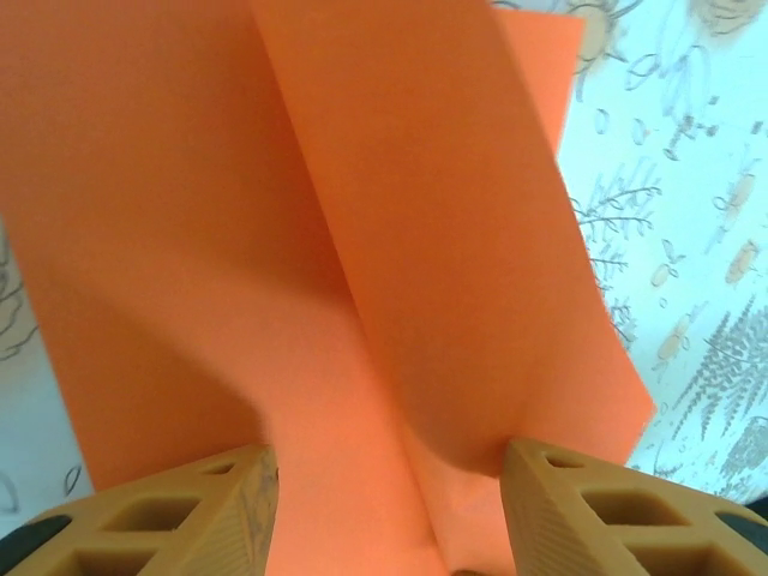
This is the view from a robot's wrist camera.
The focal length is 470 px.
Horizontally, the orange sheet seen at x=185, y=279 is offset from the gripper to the left.
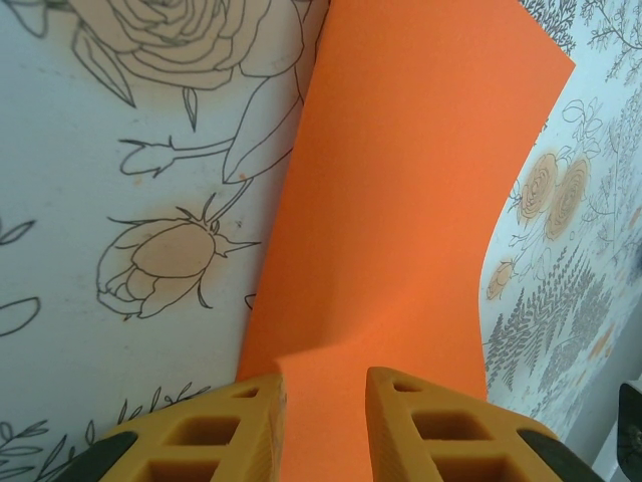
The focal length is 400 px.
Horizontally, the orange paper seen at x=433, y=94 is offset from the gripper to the right.
